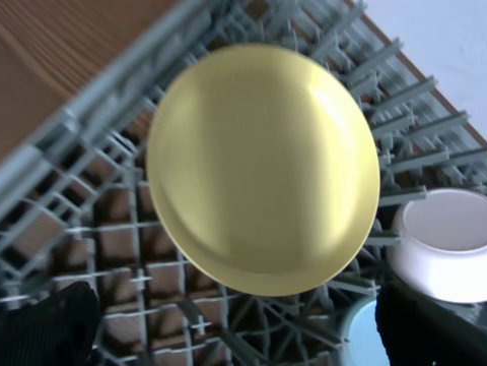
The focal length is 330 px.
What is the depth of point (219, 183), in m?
0.253
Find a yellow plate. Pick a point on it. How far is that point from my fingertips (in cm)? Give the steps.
Where the fingertips would meet: pixel (229, 300), depth ≈ 9.5 cm
Yellow plate: pixel (263, 164), depth ≈ 26.4 cm
Ahead = object depth − fingertip depth = 26.4 − 9.5 = 16.9 cm
Right of the fingertips ≈ 2.5 cm
Down from the fingertips ≈ -4.9 cm
Total distance = √(ahead² + right² + down²) = √(16.9² + 2.5² + (-4.9)²) = 17.8 cm
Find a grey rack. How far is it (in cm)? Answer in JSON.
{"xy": [28, 238], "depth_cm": 27.8}
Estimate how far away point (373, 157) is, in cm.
26.7
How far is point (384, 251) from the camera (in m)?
0.348
